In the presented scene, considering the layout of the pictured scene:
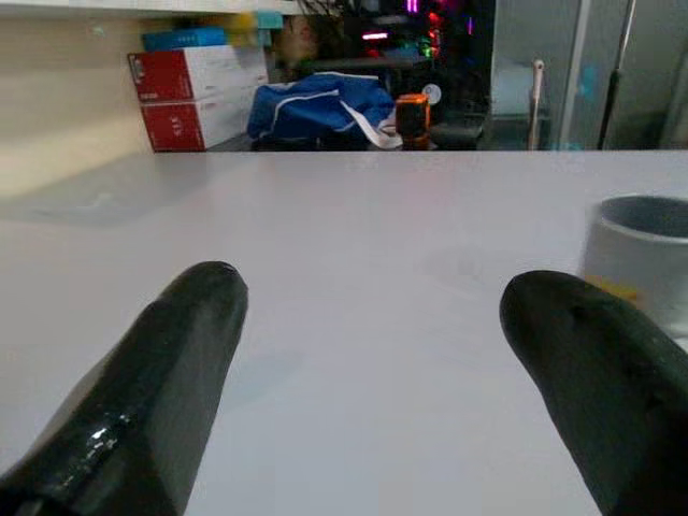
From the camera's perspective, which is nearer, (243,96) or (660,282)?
(660,282)

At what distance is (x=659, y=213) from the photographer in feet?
1.022

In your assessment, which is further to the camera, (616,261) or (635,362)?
(616,261)

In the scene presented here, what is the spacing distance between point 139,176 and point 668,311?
2.628 feet

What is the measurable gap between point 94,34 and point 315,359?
2.936ft

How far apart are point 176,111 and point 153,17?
0.671 ft

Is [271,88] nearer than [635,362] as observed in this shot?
No

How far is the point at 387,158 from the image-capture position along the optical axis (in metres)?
0.781

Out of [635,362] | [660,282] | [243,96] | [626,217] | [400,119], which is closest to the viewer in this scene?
[635,362]

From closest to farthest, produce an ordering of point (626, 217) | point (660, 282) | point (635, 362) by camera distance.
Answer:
point (635, 362) < point (660, 282) < point (626, 217)

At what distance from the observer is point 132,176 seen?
31.51 inches

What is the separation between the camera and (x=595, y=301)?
0.077m

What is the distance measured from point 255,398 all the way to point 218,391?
19.6 centimetres

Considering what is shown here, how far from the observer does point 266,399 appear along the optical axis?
0.272 m

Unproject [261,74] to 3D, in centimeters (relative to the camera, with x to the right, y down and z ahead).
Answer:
(-21.9, -48.0, 116.4)

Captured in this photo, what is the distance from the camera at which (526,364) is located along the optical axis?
0.097 m

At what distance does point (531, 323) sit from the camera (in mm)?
91

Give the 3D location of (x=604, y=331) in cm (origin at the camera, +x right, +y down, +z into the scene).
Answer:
(4.3, 1.3, 7.1)

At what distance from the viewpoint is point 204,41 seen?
0.951 m

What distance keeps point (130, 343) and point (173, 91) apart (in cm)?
99.7

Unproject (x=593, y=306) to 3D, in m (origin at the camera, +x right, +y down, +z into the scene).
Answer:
(0.044, 0.009, 0.075)

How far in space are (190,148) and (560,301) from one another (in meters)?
1.008

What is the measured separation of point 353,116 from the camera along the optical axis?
2.922 ft
